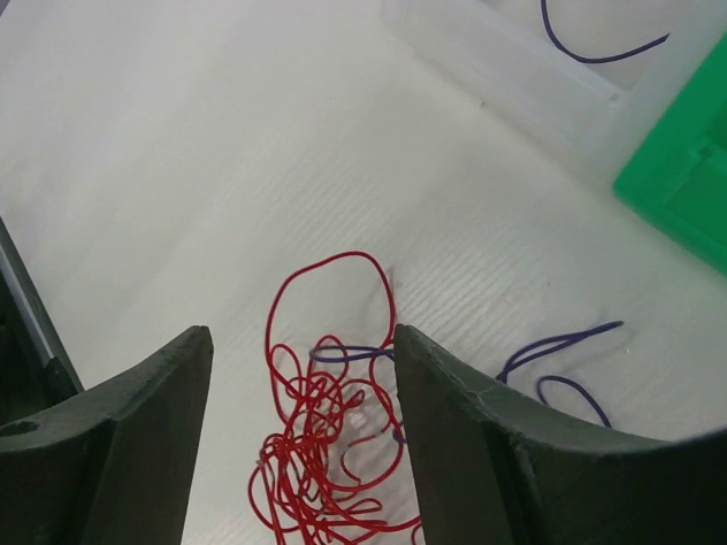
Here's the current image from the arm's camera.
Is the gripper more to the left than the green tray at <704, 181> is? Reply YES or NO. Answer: YES
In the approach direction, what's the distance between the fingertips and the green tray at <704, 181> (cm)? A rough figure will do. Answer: 3 cm
